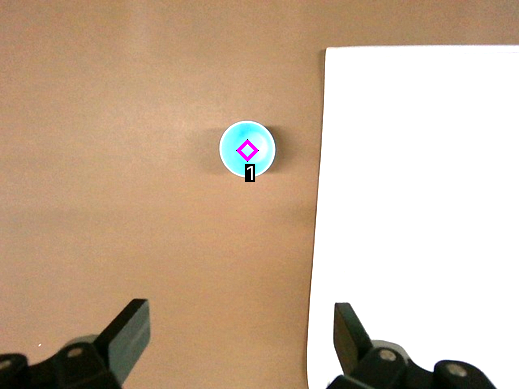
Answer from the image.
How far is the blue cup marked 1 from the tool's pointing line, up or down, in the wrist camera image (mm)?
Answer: Up: 109 mm.
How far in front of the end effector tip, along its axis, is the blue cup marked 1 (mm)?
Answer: 362 mm.
